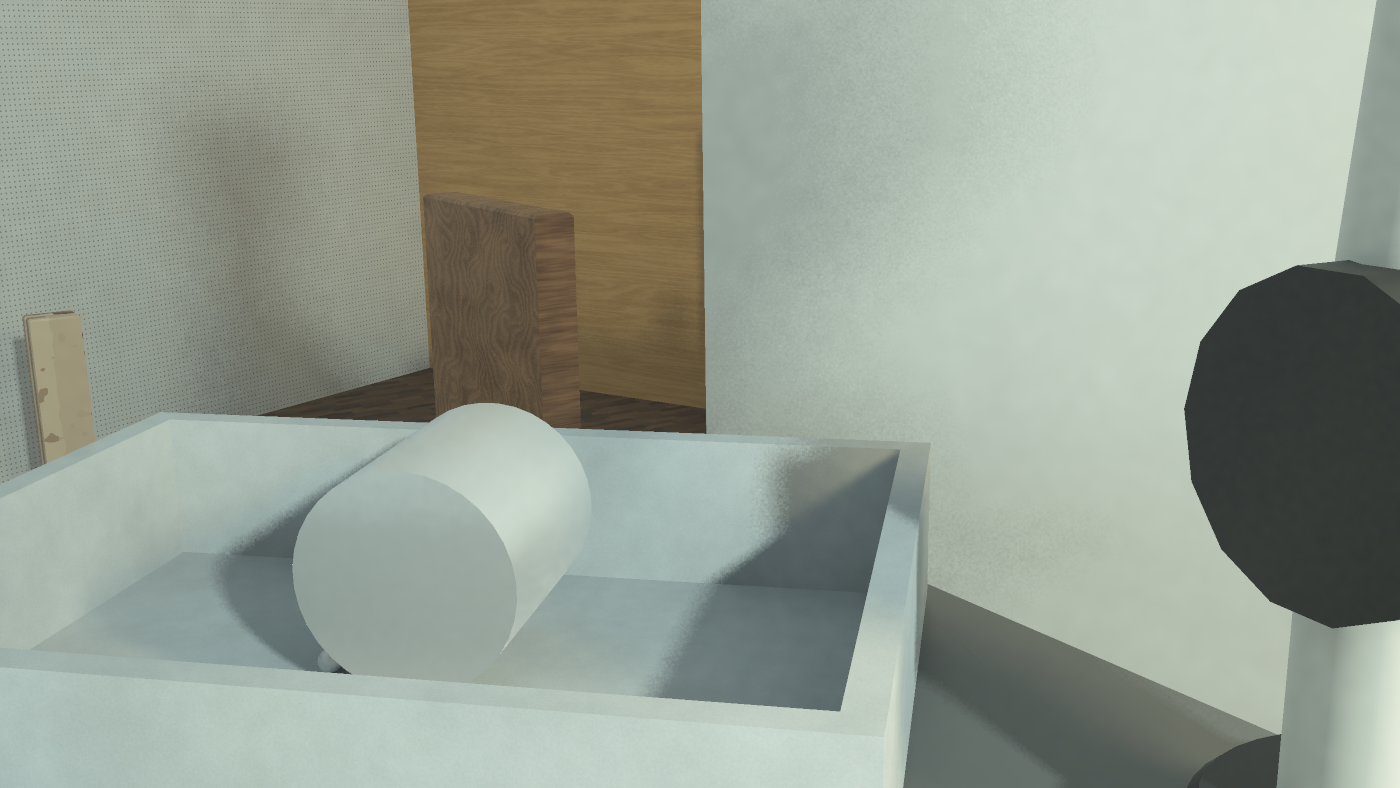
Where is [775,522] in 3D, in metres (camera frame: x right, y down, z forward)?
(0.036, 0.062, 0.691)

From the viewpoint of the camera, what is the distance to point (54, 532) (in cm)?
65.3

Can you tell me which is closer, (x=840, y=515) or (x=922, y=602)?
(x=922, y=602)

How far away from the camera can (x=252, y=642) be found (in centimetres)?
64.3

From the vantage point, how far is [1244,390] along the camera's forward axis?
399 mm

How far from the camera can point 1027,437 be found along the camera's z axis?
30.13 inches

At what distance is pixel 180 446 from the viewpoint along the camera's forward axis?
0.745 m

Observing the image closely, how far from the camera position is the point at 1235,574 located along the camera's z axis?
668 millimetres

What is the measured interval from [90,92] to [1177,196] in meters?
3.772

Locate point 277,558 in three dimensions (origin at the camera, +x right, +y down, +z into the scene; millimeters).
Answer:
(-219, 85, 748)

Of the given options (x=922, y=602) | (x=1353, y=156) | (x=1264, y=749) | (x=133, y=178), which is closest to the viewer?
(x=1353, y=156)

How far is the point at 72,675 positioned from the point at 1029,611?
0.504 metres

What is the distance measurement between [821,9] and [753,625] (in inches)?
15.37

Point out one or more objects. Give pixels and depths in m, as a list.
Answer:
- mug (442, 546): 0.539 m

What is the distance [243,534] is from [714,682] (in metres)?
0.291

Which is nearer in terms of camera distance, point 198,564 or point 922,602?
point 922,602

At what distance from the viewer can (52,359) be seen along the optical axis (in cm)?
316.2

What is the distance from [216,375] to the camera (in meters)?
4.330
